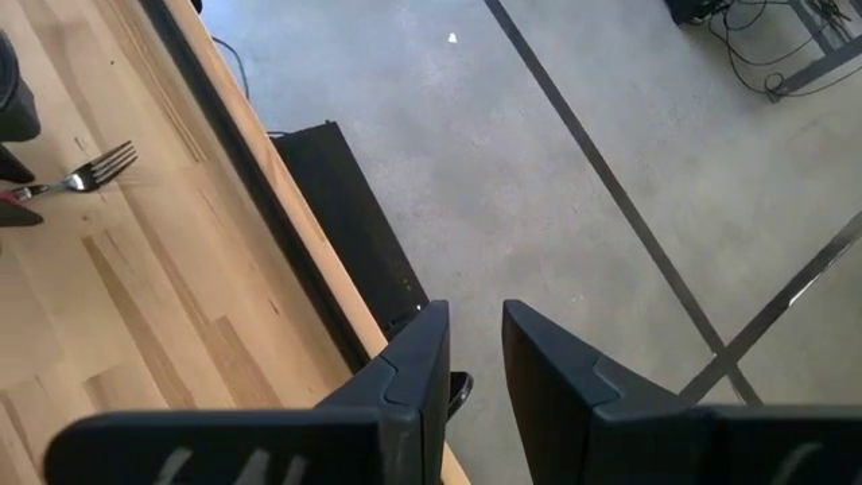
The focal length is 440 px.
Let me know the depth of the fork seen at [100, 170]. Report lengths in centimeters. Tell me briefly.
The fork seen at [100, 170] lies at roughly 40.5 cm from the camera.
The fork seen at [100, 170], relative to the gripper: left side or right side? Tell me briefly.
Compared with the jaws, the fork seen at [100, 170] is off to the left.
